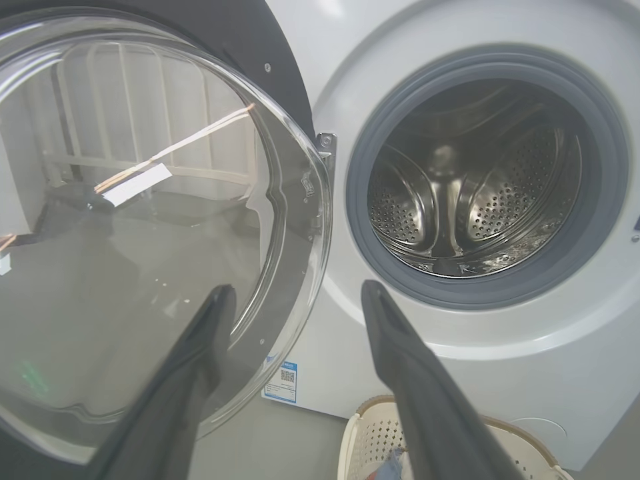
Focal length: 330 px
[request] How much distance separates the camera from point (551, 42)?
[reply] 35.7 cm
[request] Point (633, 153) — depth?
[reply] 37.8 cm
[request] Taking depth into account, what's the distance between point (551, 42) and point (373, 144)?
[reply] 21.1 cm
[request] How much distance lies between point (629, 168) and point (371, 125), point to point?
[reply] 30.1 cm
